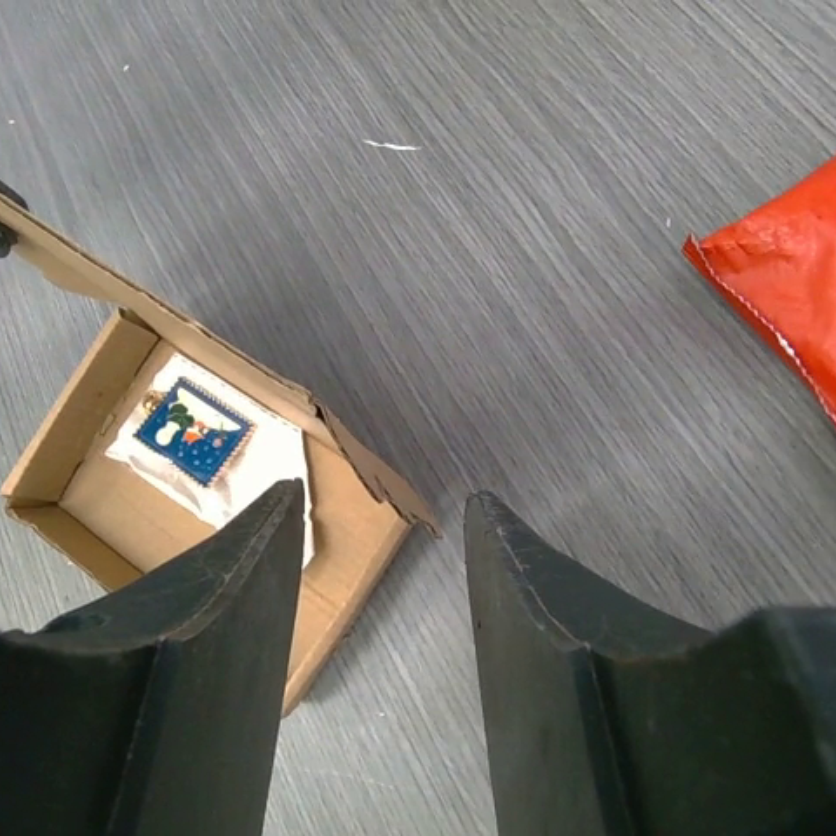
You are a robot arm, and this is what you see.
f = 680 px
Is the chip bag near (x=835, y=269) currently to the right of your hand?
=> yes
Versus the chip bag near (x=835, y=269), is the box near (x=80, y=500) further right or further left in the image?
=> left
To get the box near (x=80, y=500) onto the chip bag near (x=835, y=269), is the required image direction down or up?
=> up
